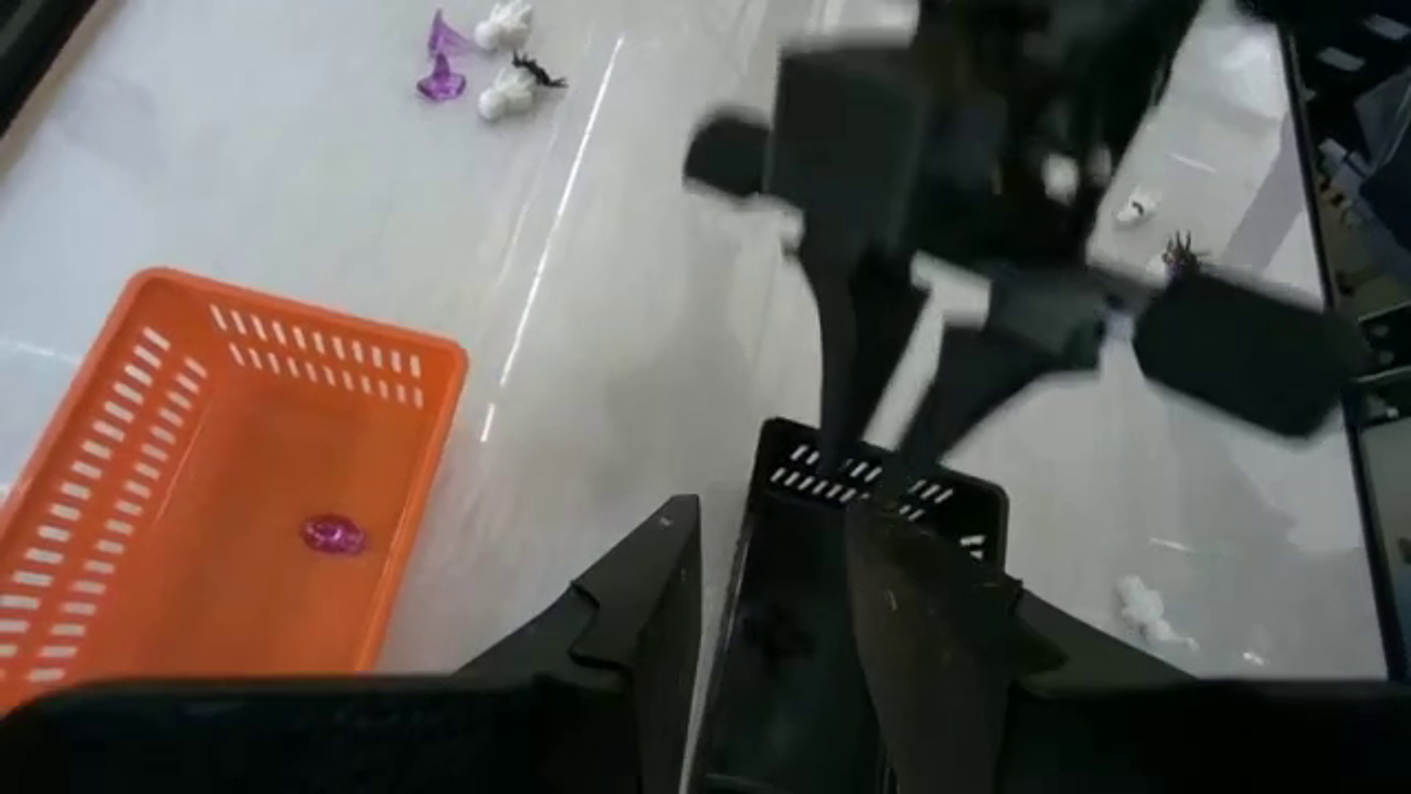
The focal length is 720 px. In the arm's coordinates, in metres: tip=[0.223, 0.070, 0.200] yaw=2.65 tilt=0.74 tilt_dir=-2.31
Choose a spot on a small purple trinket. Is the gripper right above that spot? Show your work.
Small purple trinket: pixel (336, 537)
Going straight down, the gripper lands at: (627, 624)
Error right in the picture ≈ -0.116 m
Error up in the picture ≈ 0.031 m
Picture right, in the arm's axes = (cos(yaw), sin(yaw)) = (cos(2.65), sin(2.65)) = (-0.882, 0.472)
Picture up, in the arm's axes = (-sin(yaw), cos(yaw)) = (-0.472, -0.882)
Move = error right × picture right + error up × picture up = -0.116 × (-0.882, 0.472) + 0.031 × (-0.472, -0.882) = (0.088, -0.082) m
New position = tip + move = (0.223, 0.070) + (0.088, -0.082) = (0.311, -0.012) m
Distance to move = √(0.088² + (-0.082)²) = 0.120 m
Lined up (within 0.02 m)? 0.120 ≥ 0.02, so no
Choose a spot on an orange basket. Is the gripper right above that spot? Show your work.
Orange basket: pixel (256, 411)
Going straight down, the gripper lands at: (627, 624)
Error right in the picture ≈ -0.155 m
Error up in the picture ≈ 0.079 m
Picture right, in the arm's axes = (cos(yaw), sin(yaw)) = (cos(2.65), sin(2.65)) = (-0.882, 0.472)
Picture up, in the arm's axes = (-sin(yaw), cos(yaw)) = (-0.472, -0.882)
Move = error right × picture right + error up × picture up = -0.155 × (-0.882, 0.472) + 0.079 × (-0.472, -0.882) = (0.099, -0.143) m
New position = tip + move = (0.223, 0.070) + (0.099, -0.143) = (0.322, -0.073) m
Distance to move = √(0.099² + (-0.143)²) = 0.174 m
Lined up (within 0.02 m)? 0.174 ≥ 0.02, so no
